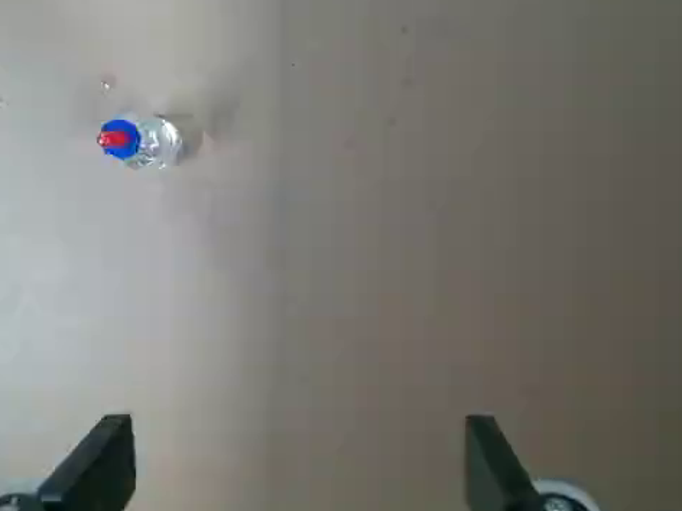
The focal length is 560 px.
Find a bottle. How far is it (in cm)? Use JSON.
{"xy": [161, 140], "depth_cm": 55.4}
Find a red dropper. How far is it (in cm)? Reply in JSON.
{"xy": [109, 137], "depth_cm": 49.7}
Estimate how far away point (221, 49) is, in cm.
59.5
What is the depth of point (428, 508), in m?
0.641
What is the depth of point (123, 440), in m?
0.140
